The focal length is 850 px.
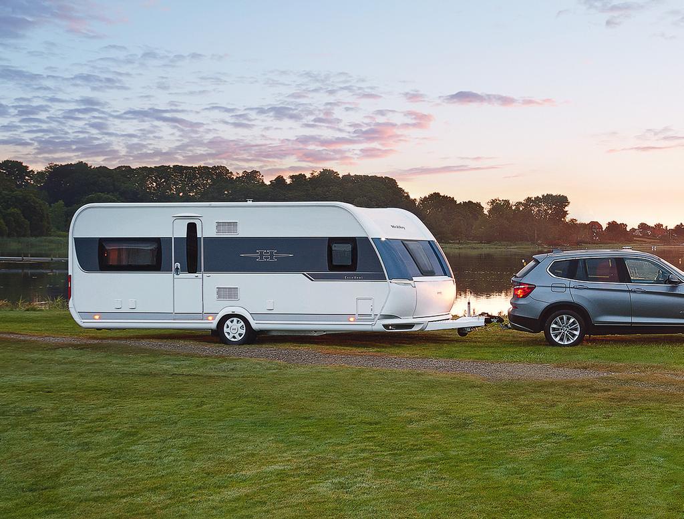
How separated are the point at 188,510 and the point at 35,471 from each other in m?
1.74

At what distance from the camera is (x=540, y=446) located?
7559 millimetres

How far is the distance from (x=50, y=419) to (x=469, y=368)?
20.0ft

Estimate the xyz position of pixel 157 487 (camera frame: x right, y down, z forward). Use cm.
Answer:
(-139, 172, 645)

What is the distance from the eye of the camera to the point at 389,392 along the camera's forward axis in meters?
10.3

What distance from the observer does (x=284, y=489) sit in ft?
20.9

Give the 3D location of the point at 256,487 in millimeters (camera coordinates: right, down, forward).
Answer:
(-642, 1716, 6434)

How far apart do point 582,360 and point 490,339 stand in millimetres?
3687

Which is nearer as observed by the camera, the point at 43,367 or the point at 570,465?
the point at 570,465

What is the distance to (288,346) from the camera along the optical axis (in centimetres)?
1557

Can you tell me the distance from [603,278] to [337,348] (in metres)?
4.84

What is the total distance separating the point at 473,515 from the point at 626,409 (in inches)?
156

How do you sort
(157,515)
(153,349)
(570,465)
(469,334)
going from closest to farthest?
(157,515)
(570,465)
(153,349)
(469,334)

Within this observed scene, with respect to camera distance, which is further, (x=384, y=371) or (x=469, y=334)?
(x=469, y=334)

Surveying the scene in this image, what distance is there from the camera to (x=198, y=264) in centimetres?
1555

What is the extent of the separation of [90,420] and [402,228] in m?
8.38

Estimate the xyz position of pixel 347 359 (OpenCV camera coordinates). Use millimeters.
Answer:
(80, 1604, 13672)

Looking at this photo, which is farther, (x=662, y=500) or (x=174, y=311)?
(x=174, y=311)

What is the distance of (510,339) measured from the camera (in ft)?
55.0

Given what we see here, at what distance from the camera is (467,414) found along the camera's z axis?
29.3ft

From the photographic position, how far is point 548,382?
10969 millimetres

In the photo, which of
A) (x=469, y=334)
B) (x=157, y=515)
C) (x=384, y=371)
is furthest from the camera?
(x=469, y=334)

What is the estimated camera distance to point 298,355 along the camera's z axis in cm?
1421
